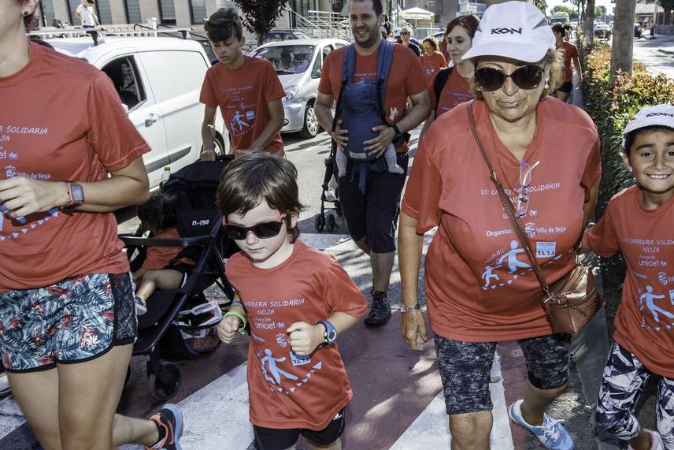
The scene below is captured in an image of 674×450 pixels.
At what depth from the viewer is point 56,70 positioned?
242 cm

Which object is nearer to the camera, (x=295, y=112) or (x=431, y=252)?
(x=431, y=252)

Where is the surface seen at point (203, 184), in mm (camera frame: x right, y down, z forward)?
(-933, -288, 4718)

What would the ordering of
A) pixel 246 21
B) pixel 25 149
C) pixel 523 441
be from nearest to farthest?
pixel 25 149 < pixel 523 441 < pixel 246 21

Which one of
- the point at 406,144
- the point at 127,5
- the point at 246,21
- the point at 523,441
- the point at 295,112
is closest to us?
the point at 523,441

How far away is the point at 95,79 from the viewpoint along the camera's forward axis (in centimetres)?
249

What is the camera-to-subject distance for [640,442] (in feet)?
9.36

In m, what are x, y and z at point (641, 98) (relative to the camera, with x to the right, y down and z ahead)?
(3.35, -1.39, 6.81)

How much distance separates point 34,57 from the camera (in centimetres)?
245

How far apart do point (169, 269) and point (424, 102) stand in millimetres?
2247

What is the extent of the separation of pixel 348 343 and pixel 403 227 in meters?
2.36

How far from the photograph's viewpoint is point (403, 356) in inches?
182

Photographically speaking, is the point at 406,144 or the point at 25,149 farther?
the point at 406,144

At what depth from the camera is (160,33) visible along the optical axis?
1765 cm

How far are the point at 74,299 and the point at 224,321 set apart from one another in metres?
0.55

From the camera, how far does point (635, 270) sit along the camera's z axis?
2.62 meters

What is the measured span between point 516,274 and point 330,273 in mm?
730

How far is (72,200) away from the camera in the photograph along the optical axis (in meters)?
2.36

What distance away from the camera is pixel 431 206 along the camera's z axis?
2541 millimetres

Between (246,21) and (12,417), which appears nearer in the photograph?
(12,417)

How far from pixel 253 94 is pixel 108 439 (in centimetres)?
347

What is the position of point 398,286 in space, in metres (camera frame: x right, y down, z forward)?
(0.59, 0.58, 6.06)

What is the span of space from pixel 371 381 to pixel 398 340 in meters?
0.64
